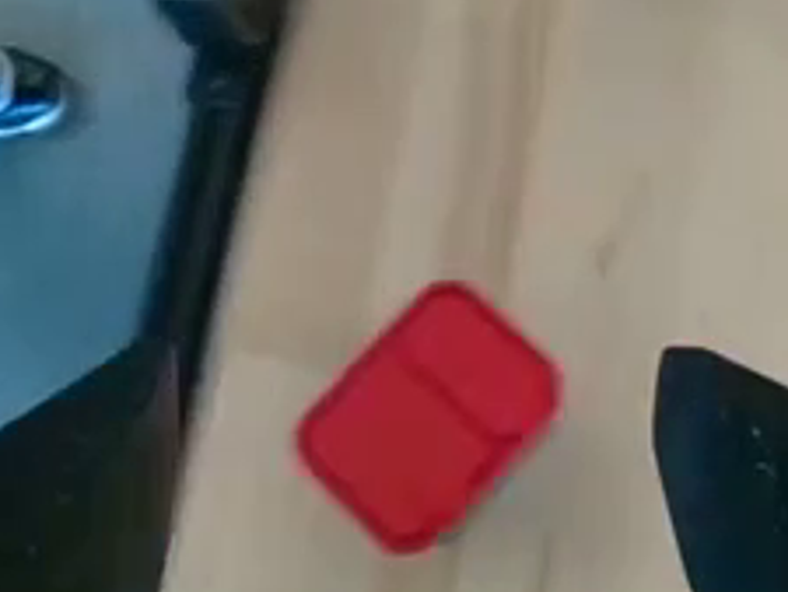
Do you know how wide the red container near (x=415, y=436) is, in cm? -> about 6.3 cm
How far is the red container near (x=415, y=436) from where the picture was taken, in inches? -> about 11.6 in
